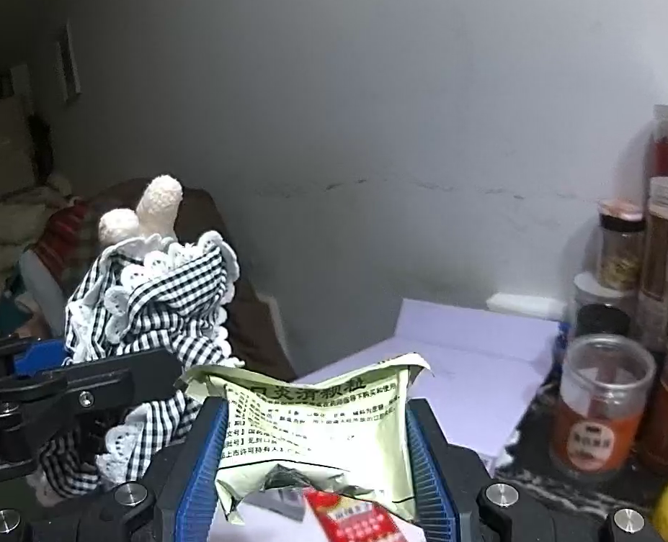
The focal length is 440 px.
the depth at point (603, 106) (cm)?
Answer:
41.6cm
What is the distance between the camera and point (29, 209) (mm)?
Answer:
1726mm
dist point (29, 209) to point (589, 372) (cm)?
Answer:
219.8cm
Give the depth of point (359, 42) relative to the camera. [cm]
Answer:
62.0cm
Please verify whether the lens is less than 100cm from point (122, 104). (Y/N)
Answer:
N
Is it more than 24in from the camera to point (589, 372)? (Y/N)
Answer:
N
